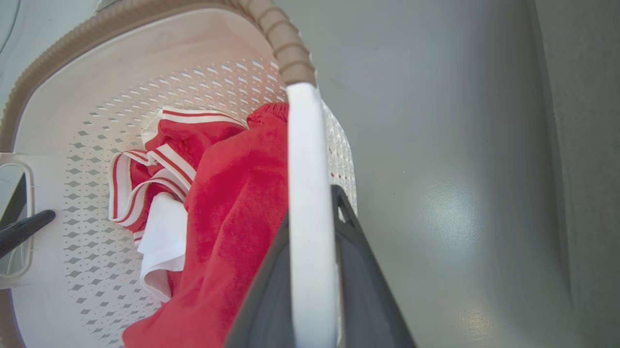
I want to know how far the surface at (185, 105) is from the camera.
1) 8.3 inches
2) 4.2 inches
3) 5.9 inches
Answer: 1) 8.3 inches
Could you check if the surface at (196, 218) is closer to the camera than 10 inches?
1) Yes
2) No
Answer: 1) Yes
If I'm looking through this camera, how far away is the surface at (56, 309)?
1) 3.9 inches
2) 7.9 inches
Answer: 2) 7.9 inches
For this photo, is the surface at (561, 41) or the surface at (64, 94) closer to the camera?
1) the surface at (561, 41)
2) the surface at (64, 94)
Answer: 2) the surface at (64, 94)
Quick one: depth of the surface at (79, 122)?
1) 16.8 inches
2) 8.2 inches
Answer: 2) 8.2 inches
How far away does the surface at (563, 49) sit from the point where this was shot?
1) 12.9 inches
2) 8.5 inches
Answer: 2) 8.5 inches
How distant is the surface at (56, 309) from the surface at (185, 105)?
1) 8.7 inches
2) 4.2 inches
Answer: 1) 8.7 inches
